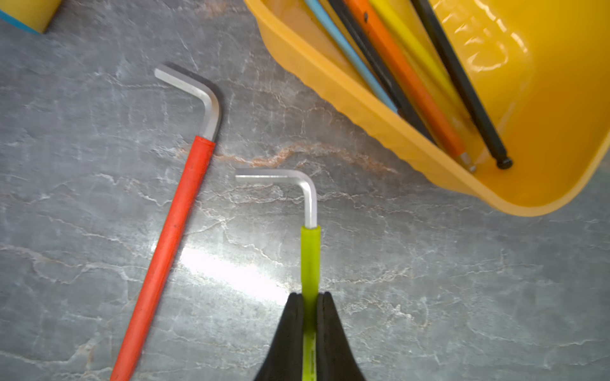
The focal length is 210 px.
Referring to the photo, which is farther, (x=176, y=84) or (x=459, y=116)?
(x=459, y=116)

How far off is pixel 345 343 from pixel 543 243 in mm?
260

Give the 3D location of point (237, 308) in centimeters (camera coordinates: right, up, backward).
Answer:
(-5.5, -9.2, -17.3)

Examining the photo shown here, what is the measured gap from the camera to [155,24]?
154 millimetres

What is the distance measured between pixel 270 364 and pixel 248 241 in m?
0.114

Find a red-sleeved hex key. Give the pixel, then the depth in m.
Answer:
[165, 247], 0.152 m

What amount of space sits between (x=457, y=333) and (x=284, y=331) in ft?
0.701

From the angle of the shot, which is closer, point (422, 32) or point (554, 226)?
point (422, 32)

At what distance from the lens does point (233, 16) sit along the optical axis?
161mm

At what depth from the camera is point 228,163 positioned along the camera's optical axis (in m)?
0.166

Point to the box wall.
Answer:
[346, 98]

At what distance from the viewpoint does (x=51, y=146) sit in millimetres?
150

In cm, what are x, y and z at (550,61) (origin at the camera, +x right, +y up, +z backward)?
(20.1, 9.6, -17.5)

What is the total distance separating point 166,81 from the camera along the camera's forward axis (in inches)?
5.89

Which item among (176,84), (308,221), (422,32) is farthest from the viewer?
(422,32)

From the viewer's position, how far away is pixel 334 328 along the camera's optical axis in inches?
2.92

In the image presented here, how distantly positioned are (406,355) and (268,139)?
21.8 cm

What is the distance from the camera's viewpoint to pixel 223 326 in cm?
17.2

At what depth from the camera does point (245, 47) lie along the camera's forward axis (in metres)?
0.163
